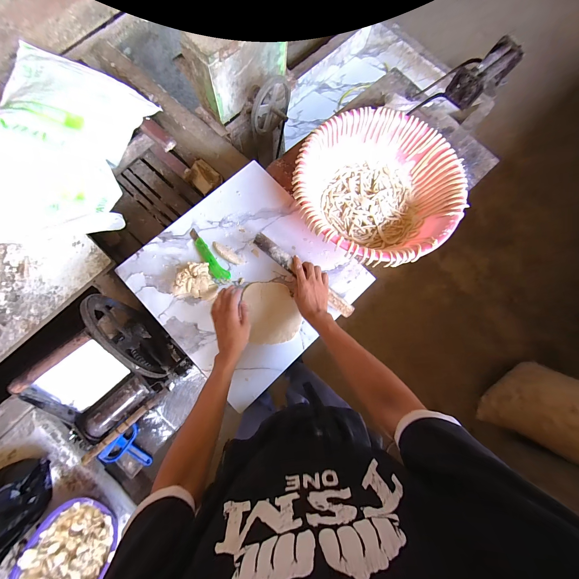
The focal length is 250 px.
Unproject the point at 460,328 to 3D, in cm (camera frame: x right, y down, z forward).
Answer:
(107.1, 24.7, 153.4)

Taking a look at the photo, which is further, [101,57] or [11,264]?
[101,57]

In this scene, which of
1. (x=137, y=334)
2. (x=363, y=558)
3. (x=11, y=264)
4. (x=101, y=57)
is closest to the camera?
(x=363, y=558)

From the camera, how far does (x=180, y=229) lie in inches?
26.73

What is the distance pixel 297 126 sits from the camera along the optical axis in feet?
5.805

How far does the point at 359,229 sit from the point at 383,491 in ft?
1.927

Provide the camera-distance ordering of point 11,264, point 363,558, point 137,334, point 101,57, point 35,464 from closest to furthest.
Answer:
point 363,558
point 137,334
point 35,464
point 11,264
point 101,57

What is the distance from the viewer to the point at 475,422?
1.481 m

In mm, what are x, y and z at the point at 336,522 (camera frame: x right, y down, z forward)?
(49, 241, 253)

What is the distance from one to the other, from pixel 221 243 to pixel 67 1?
4.245 ft

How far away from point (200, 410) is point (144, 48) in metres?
1.715

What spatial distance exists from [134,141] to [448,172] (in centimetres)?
112.5

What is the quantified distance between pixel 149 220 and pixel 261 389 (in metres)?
0.901

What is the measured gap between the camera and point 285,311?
0.640 meters

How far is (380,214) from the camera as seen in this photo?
0.704 m

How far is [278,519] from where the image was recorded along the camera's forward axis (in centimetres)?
26.7

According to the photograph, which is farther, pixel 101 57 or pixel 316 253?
pixel 101 57

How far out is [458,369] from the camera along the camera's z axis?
155.9 cm

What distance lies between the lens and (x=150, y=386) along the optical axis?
1.900 ft

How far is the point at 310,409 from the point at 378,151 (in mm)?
733

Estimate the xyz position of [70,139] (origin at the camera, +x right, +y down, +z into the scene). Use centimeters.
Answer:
(-69.5, -47.4, 77.6)

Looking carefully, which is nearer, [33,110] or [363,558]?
[363,558]

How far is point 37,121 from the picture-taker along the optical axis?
751 mm
